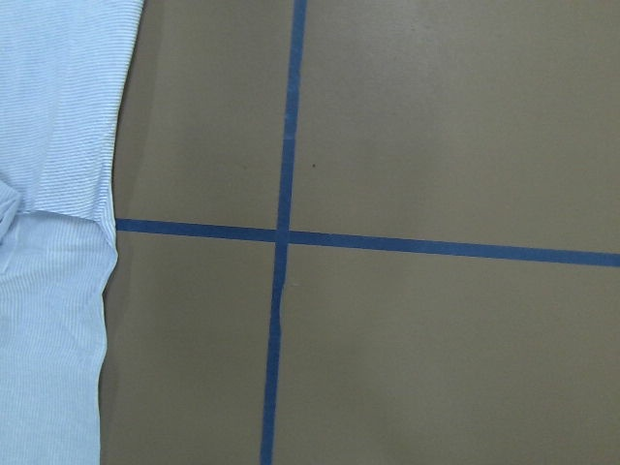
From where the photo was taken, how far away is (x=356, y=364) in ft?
1.143

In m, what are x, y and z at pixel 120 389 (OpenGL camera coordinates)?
(-0.152, -0.127, -0.358)

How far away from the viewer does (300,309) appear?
0.351m

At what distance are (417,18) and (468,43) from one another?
4.4cm

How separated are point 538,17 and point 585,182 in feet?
0.433

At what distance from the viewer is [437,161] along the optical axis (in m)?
0.347

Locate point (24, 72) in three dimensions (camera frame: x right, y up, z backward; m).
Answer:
(-0.232, 0.129, -0.361)

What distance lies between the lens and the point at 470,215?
34.5 cm

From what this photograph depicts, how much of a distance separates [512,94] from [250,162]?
0.210 m

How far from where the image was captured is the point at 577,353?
1.117ft

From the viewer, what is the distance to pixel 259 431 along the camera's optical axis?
1.154 ft

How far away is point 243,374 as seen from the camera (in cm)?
35.3

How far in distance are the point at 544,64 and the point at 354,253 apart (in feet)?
0.677

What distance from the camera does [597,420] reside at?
33.9 centimetres

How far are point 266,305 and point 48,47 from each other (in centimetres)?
27.2

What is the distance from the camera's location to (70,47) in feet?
1.173

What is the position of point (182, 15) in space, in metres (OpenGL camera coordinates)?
(-0.103, 0.173, -0.357)

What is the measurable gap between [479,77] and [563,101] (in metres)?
0.066
